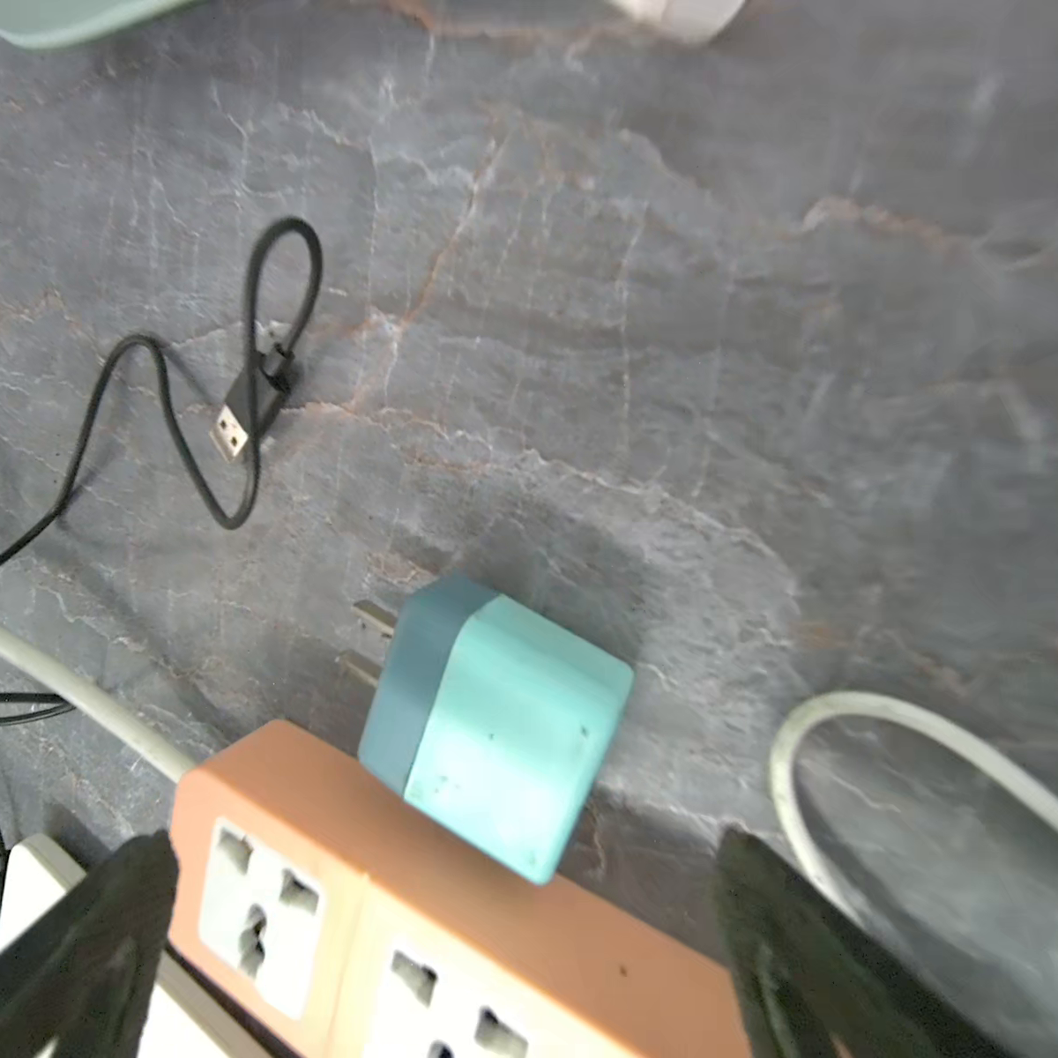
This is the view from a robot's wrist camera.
Test: the teal charger near (495, 714) width greater than 81 millimetres? Reply YES or NO.
NO
If I'm looking through this camera, how far away is the orange power strip near (360, 927)? Roughly is fine.
125 millimetres
